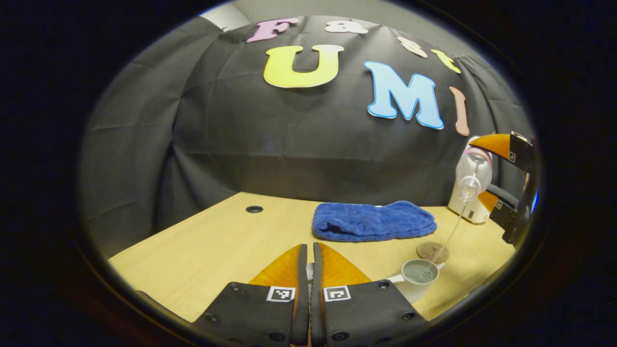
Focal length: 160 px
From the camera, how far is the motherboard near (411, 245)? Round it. I can't see the motherboard here.
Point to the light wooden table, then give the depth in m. (212, 246), 0.25 m
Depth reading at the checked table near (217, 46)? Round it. I can't tell, because I don't see any checked table.
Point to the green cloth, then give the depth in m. I don't see the green cloth anywhere in the frame.
